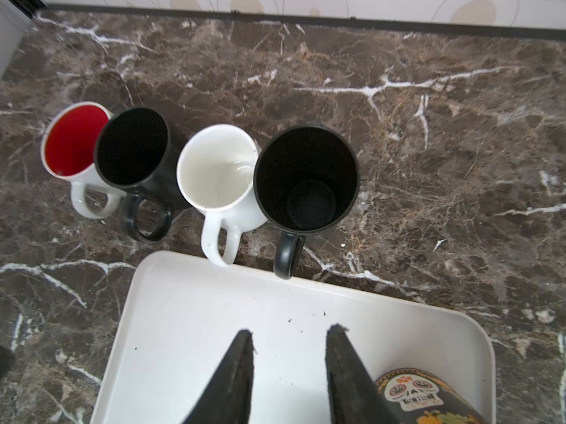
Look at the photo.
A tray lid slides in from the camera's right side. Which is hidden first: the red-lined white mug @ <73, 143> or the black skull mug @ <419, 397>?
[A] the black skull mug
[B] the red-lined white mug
A

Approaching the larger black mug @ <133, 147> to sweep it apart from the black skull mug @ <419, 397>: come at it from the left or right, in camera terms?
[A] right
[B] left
A

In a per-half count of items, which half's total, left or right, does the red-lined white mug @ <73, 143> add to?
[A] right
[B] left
B

